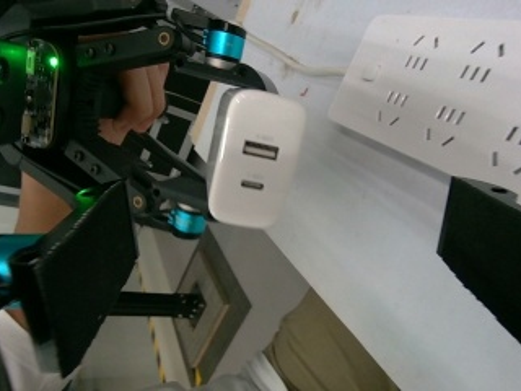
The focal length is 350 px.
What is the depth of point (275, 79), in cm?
42.5
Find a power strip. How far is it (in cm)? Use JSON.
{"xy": [469, 93], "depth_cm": 19.5}
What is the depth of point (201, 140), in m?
0.574
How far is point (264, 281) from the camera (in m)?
1.305
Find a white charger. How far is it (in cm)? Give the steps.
Location: (261, 118)
Edge pixels: (240, 226), (266, 92)
Span in pixels = √((266 - 240)² + (226 - 92)²) = 136 px
True span ≈ 5.0 cm
Depth = focal length · true span / span in pixels = 350 · 5.0 / 136 = 12.9 cm
